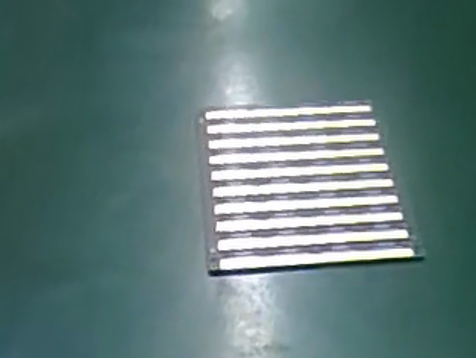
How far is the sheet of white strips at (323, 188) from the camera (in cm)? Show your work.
Endpoints: (203, 191), (400, 191)
True size ≈ 8.6 cm
Size in pixels = 400 − 203 = 197 px
Focal length ≈ 870 px
Distance = focal length × true size ÷ size in pixels = 870 × 8.6 ÷ 197 = 38.0 cm
